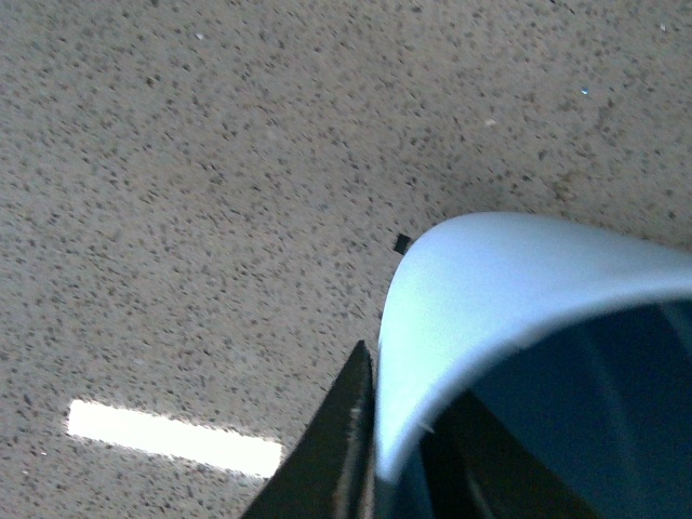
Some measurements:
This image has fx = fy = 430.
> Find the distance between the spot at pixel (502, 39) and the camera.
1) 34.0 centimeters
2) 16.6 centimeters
2
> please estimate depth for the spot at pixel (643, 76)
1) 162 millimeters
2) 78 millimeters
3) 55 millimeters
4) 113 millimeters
1
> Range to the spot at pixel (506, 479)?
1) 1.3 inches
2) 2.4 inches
2
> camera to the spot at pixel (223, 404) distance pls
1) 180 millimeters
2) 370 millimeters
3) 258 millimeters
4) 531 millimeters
1
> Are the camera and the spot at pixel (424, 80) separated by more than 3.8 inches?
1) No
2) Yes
2
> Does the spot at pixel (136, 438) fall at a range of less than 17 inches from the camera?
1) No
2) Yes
2
